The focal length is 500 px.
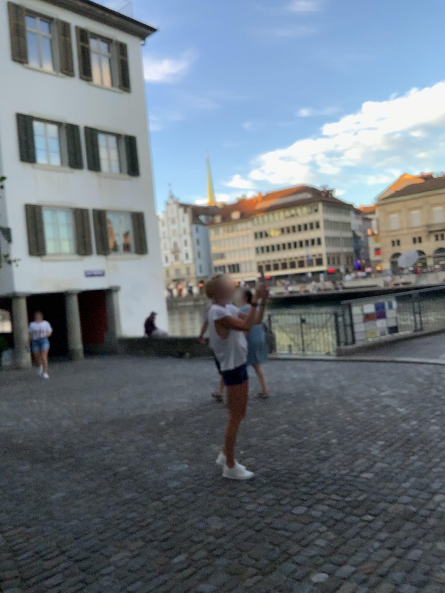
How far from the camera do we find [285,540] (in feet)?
9.66

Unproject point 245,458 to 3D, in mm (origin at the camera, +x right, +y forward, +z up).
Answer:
(208, 4309, -1453)

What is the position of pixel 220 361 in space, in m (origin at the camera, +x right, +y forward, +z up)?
(-0.01, 3.97, -0.57)

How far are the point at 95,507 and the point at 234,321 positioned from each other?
67.3 inches

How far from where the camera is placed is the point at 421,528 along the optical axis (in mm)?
2959

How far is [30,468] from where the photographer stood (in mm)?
4777

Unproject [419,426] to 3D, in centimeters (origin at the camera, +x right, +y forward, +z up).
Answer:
(197, 498, -136)

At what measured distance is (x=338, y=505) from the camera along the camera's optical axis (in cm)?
334

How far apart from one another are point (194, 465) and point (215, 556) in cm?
147

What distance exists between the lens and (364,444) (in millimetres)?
4520

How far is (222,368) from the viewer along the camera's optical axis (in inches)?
156

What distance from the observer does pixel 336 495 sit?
11.4 ft

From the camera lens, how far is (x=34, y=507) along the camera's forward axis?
3840 millimetres

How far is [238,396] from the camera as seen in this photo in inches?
155
